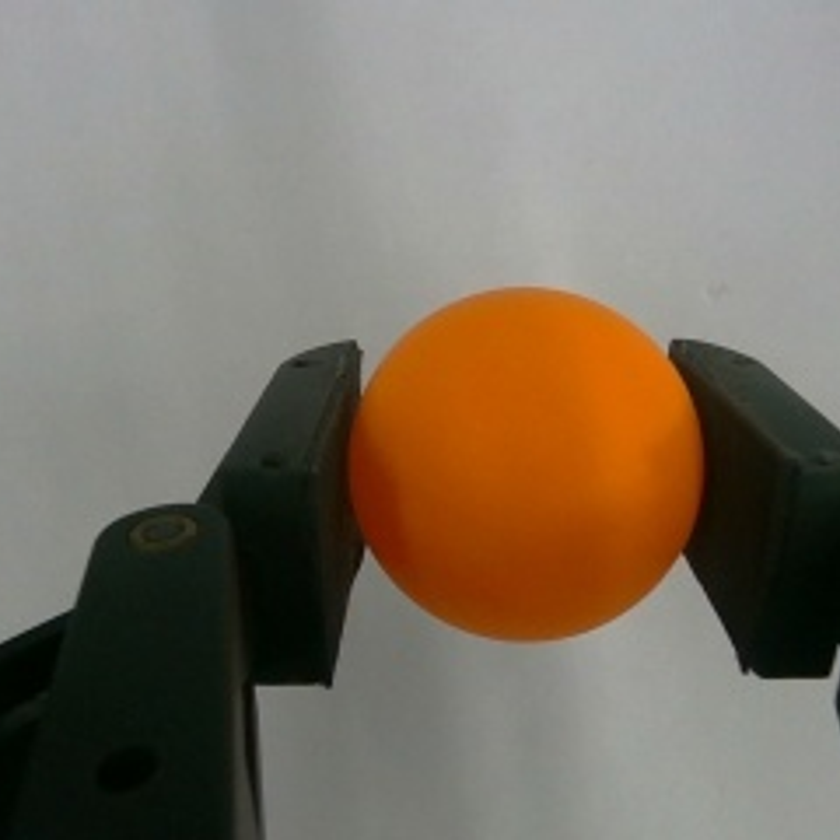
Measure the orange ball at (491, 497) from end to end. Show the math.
True size: about 4.2 cm
Edge pixels: (402, 588), (649, 340)
Size in pixels = sqrt((649 - 402)^2 + (588 - 340)^2) = 350 px
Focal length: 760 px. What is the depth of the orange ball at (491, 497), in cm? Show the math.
Depth = focal length * true size / size in pixels = 760 * 4.2 / 350 = 9.1 cm
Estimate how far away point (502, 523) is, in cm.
8.4
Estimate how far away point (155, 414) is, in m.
0.182
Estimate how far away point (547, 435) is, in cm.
8.4
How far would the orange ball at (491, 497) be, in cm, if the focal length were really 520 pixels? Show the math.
Depth = focal length * true size / size in pixels = 520 * 4.2 / 350 = 6.2 cm
